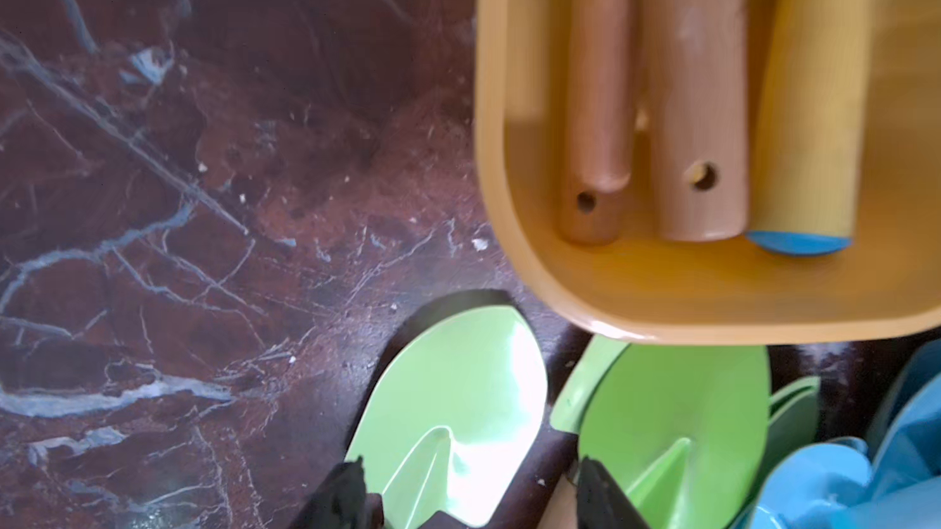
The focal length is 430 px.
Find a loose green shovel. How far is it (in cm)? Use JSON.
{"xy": [456, 411], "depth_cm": 17.6}
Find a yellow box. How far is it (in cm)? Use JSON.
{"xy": [492, 62], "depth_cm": 8.7}
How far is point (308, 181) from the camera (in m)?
0.153
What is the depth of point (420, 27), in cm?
14.5
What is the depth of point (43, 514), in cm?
17.6
